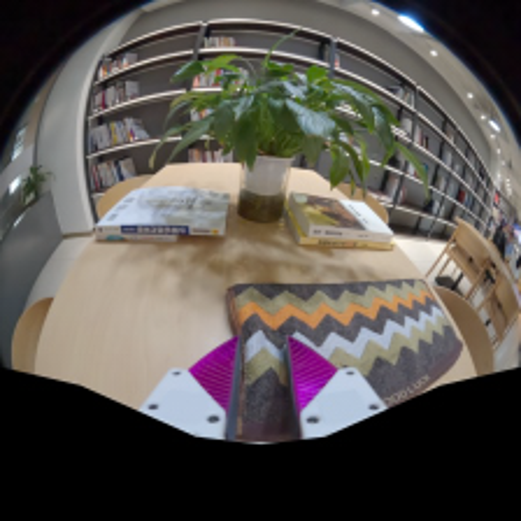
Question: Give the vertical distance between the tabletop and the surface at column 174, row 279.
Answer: Approximately 0.000m

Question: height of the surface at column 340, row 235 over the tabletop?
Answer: Approximately 0.026m

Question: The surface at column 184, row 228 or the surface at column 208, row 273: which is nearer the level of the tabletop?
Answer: The surface at column 208, row 273

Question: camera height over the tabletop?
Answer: Approximately 0.190m

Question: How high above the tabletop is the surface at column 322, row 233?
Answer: Approximately 0.028m

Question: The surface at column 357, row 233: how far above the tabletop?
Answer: Approximately 0.032m

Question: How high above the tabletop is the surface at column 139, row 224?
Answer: Approximately 0.033m

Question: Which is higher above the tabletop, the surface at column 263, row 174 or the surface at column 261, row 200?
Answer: The surface at column 263, row 174

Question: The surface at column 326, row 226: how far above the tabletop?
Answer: Approximately 0.039m

